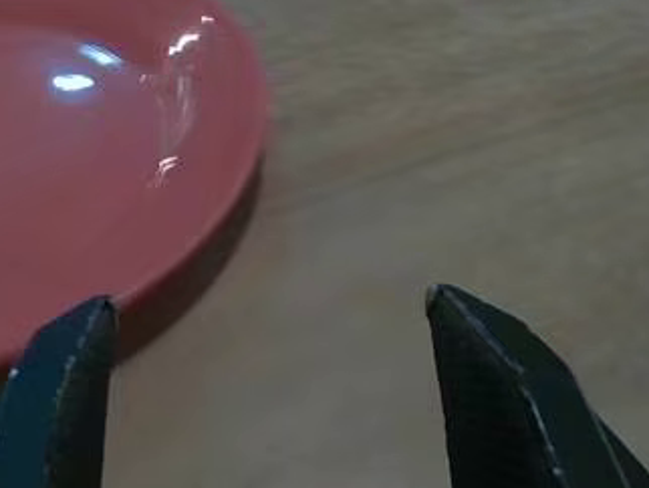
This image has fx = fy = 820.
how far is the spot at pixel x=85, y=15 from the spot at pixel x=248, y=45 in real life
They're about 6.5 cm apart.
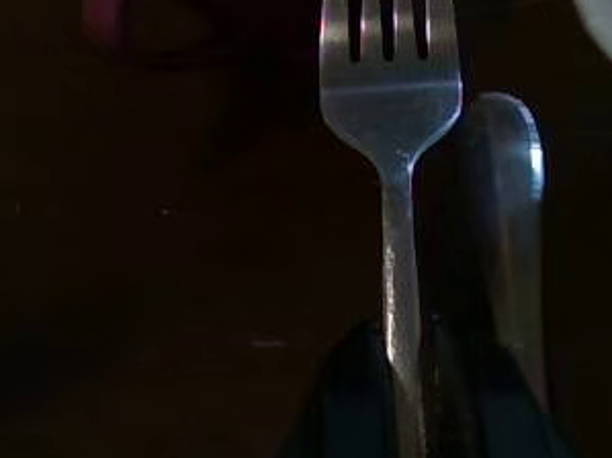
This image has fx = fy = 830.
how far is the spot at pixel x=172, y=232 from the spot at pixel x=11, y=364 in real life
They're about 4.8 cm apart.
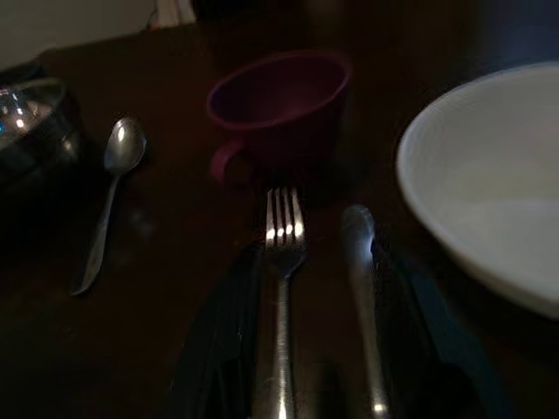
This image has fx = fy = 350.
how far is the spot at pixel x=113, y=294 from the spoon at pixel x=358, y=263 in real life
They're about 14.6 cm apart.
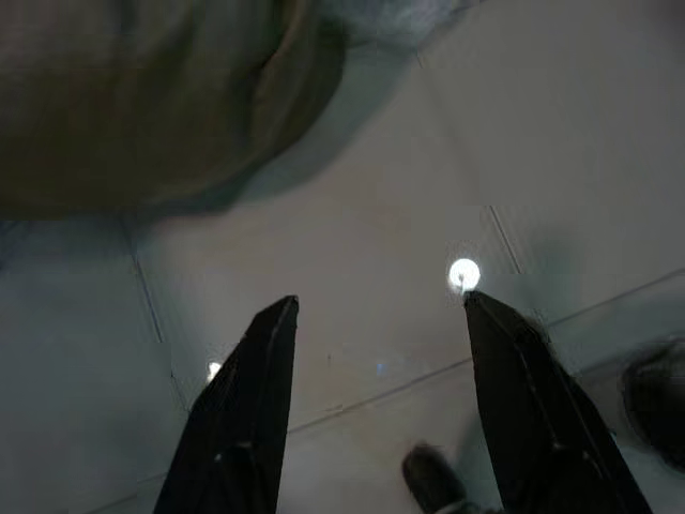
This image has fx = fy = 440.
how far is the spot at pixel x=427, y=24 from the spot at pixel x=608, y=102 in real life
They're about 37.1 cm apart.
